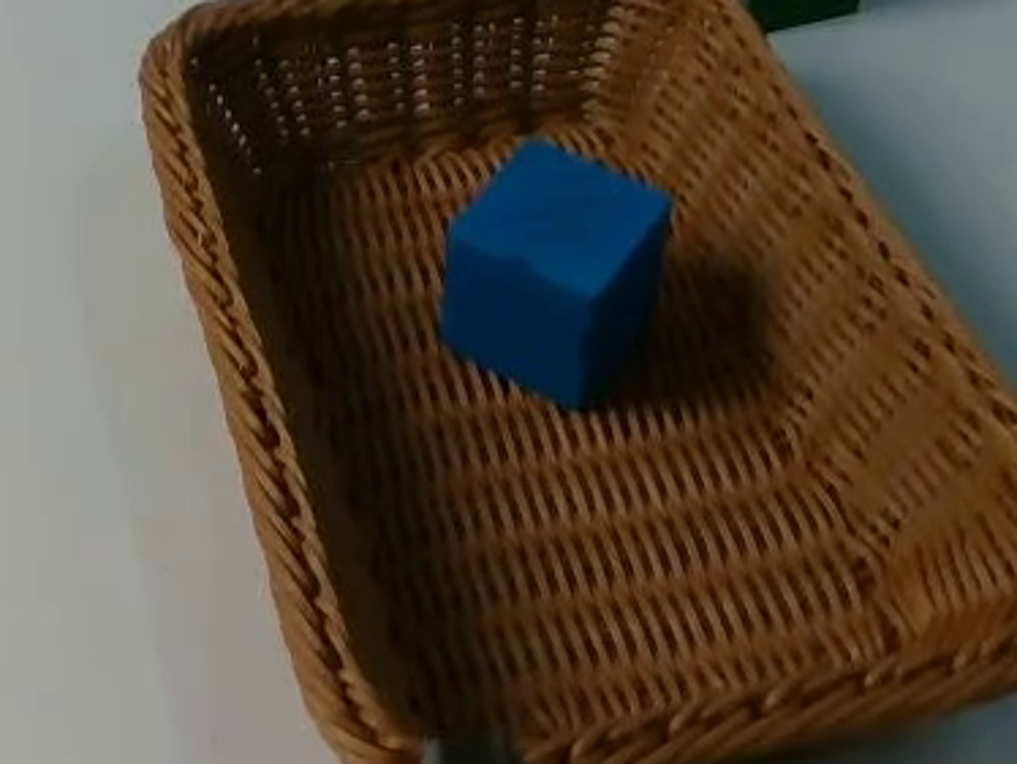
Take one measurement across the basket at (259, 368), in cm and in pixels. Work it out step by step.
Actual size ~ 19.7 cm
Opposite edges: (238, 452), (914, 263)
Apparent size = sqrt((914 - 238)**2 + (452 - 263)**2) = 702 px
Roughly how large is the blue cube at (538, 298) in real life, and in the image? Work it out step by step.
Actual size ~ 7.1 cm
Opposite edges: (503, 376), (600, 164)
Apparent size = sqrt((600 - 503)**2 + (376 - 164)**2) = 233 px
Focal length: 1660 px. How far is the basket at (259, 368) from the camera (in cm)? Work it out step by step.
Depth = focal length * actual size / apparent size = 1660 * 19.7 / 702 = 46.6 cm
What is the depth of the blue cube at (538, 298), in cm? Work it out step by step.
Depth = focal length * actual size / apparent size = 1660 * 7.1 / 233 = 50.6 cm
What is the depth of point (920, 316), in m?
0.457
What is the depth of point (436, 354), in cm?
52.7
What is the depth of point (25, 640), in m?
0.470
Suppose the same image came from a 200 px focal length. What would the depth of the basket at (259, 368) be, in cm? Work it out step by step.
Depth = focal length * actual size / apparent size = 200 * 19.7 / 702 = 5.6 cm
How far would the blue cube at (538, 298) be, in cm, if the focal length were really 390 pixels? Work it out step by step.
Depth = focal length * actual size / apparent size = 390 * 7.1 / 233 = 11.9 cm
